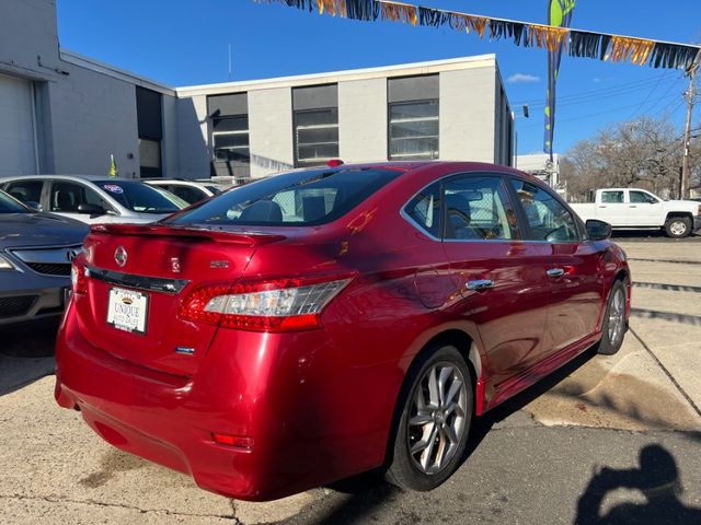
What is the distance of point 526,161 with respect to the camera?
6216cm

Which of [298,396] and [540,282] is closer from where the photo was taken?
[298,396]

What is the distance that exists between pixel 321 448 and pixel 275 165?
2103 cm

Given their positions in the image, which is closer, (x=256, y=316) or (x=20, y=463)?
(x=256, y=316)

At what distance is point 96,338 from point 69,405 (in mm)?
441

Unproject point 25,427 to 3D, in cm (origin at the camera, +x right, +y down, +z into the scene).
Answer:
(-200, 102, 345)

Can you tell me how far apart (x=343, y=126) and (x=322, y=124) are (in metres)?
0.92

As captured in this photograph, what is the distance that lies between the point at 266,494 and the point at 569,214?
3.29 meters

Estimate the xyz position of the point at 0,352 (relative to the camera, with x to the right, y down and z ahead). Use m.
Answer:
(-3.10, 0.80, 4.95)

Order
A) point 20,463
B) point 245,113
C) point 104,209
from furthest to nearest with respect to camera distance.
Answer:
point 245,113, point 104,209, point 20,463

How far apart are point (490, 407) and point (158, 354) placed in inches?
71.8

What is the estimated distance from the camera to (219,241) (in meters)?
2.20

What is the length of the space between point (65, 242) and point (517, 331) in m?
3.78

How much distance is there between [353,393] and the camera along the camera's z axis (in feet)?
7.27

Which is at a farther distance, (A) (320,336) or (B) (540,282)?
(B) (540,282)

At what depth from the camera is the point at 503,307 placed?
3.07 meters

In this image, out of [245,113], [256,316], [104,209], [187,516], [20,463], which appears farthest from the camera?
[245,113]

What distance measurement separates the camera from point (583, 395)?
4.07 metres

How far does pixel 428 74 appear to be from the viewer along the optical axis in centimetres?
2028

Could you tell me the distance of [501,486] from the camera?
111 inches

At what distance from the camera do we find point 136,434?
234 centimetres

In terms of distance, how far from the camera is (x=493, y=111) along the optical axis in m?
19.5

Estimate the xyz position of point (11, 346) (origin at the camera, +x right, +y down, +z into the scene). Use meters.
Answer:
(-3.11, 0.77, 5.12)
